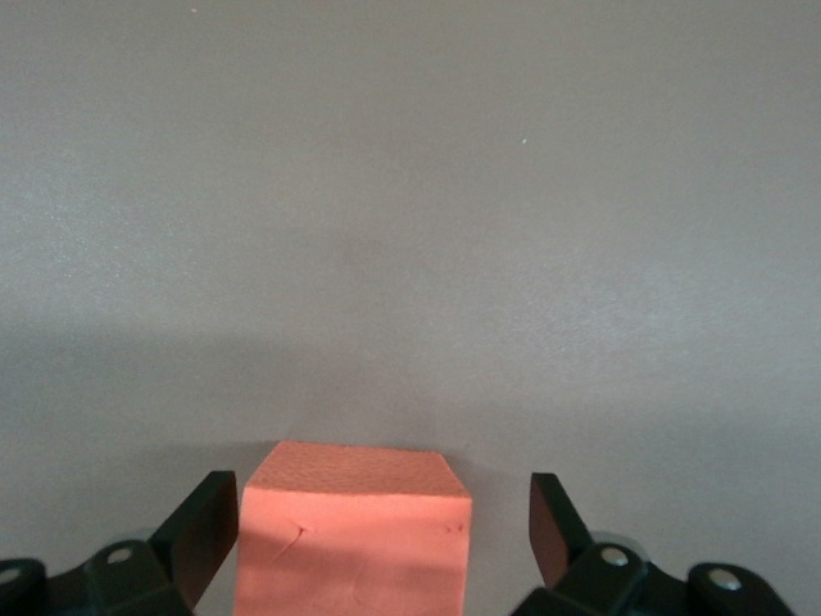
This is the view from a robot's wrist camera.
TCP lateral offset to the orange block: 5 millimetres to the left.
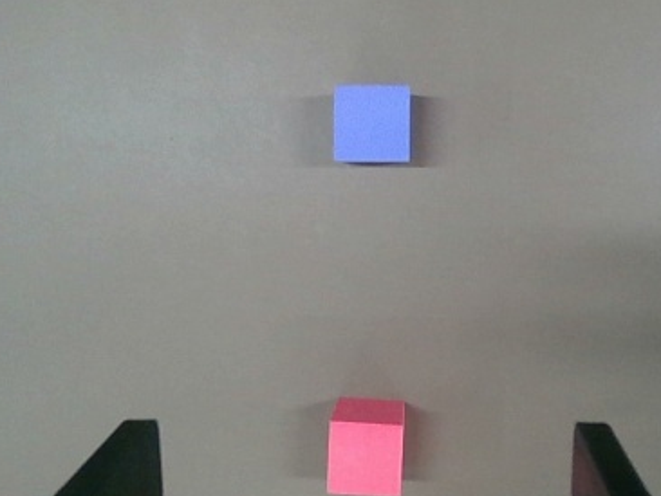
TCP lateral offset to the pinkish-red cube seen at (365, 426): 27 millimetres to the left.
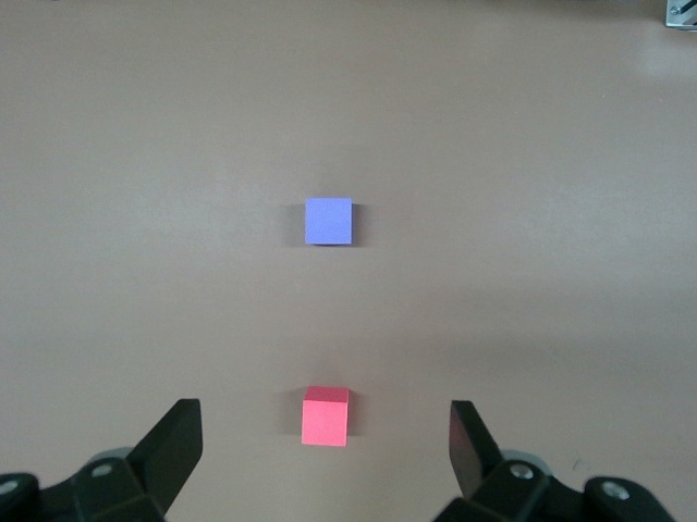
TCP lateral offset to the pinkish-red cube seen at (325, 405): 27 millimetres to the left.
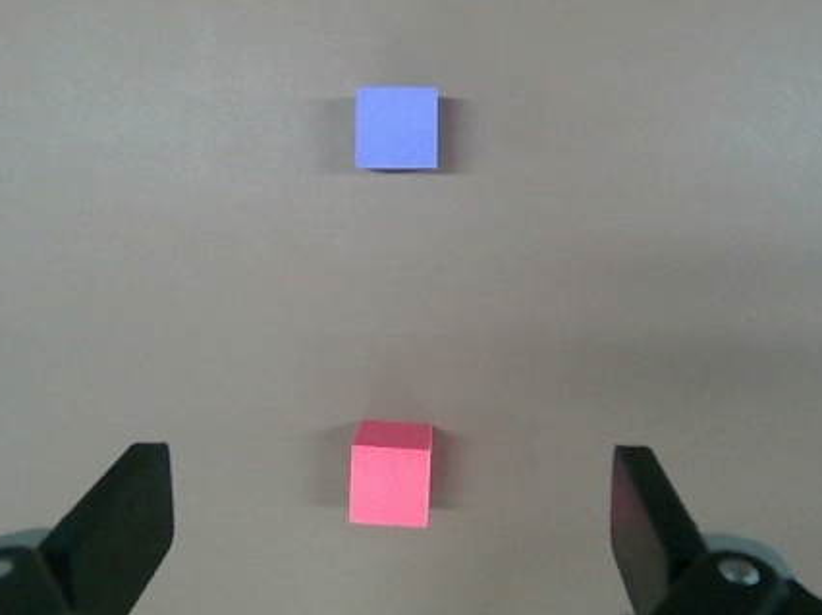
TCP lateral offset to the pinkish-red cube seen at (390, 454): 27 millimetres to the left.
